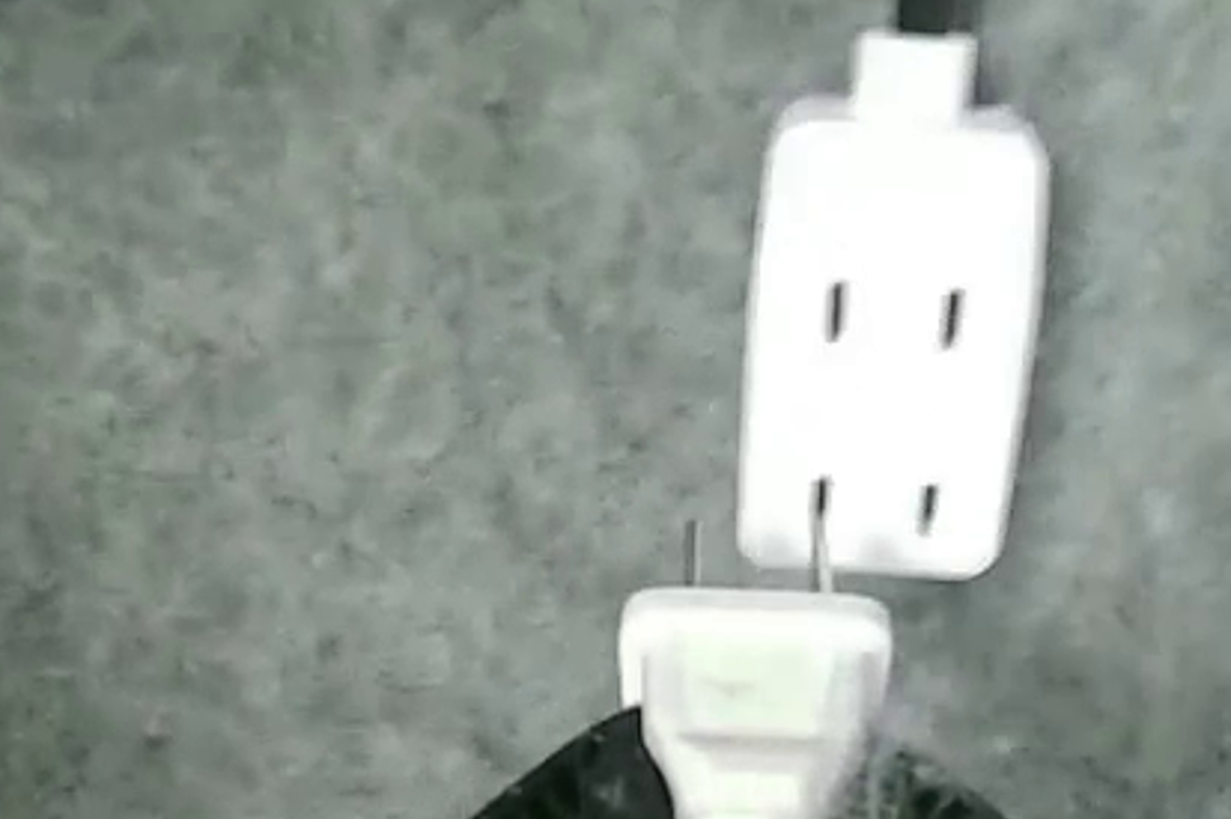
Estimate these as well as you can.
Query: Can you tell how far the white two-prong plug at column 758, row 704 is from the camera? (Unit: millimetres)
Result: about 123 millimetres
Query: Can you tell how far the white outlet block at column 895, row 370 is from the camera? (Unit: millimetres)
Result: about 156 millimetres
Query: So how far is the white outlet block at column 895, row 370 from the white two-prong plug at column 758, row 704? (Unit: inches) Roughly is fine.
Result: about 2 inches
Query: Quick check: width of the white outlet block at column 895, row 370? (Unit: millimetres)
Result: about 33 millimetres
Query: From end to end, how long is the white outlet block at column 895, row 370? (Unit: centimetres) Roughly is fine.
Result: about 6 centimetres
